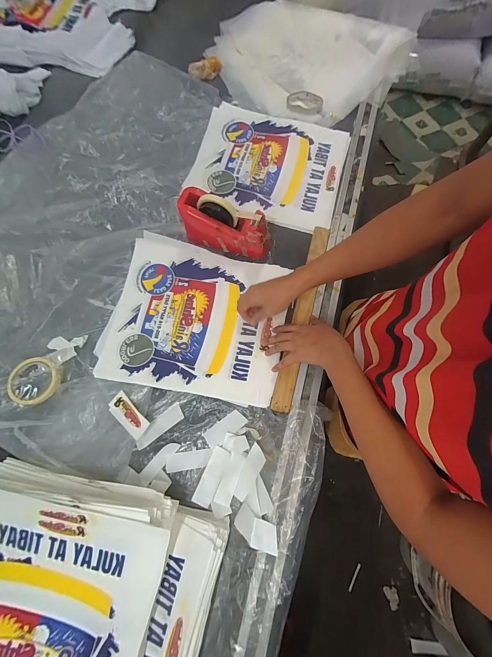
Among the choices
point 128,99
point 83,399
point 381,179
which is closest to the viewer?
point 83,399

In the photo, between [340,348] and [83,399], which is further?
[83,399]

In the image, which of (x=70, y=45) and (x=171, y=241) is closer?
(x=171, y=241)

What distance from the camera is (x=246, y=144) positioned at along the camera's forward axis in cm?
74.8

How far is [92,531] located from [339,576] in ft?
3.958

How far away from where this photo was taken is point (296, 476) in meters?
0.491

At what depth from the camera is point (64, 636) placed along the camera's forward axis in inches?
17.03

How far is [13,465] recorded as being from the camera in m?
0.517

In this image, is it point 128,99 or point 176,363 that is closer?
point 176,363

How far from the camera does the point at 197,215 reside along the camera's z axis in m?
0.607

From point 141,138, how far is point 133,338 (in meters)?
0.580

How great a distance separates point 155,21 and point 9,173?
2.493ft

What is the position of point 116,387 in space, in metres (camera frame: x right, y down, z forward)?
(-0.266, 0.127, 0.593)

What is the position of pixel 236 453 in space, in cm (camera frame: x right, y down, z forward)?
(-1.4, 24.6, 52.4)

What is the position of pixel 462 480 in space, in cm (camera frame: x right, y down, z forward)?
(21.2, 14.9, 24.1)

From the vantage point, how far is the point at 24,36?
38.18 inches

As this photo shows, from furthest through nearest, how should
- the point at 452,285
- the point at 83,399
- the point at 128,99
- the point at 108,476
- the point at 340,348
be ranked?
the point at 128,99 > the point at 83,399 > the point at 108,476 > the point at 340,348 > the point at 452,285

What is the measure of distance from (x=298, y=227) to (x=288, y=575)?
72.3 centimetres

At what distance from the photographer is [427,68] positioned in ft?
4.802

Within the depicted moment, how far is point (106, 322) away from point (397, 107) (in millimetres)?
2115

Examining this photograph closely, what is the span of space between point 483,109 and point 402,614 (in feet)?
8.850

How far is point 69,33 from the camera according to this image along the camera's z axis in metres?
0.999

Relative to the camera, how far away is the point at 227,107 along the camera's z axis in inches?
31.14
